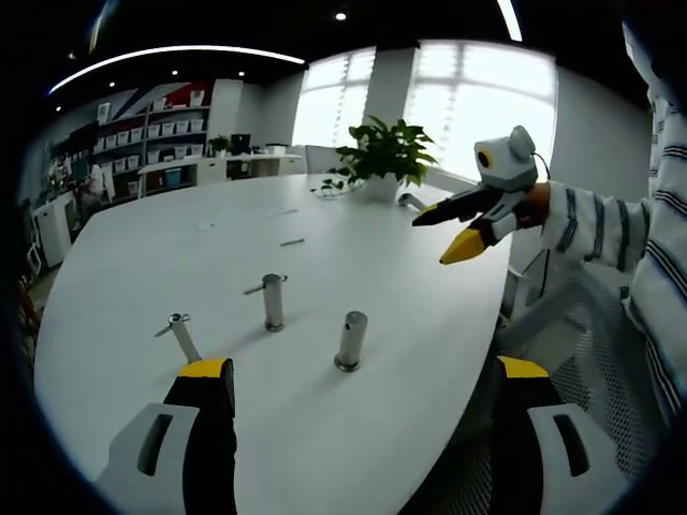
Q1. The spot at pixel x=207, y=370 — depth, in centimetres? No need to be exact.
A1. It's about 7 cm away.

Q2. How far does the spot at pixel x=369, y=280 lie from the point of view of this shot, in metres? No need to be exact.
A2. Close to 0.37 m.

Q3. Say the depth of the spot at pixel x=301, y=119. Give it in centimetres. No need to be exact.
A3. Looks like 360 cm.

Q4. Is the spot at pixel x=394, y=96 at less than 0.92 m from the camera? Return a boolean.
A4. false

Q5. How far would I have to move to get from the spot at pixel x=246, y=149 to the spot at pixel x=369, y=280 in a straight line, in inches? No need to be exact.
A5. Straight line: 145 in.

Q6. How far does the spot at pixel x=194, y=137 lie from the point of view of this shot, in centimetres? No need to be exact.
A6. It's about 325 cm away.

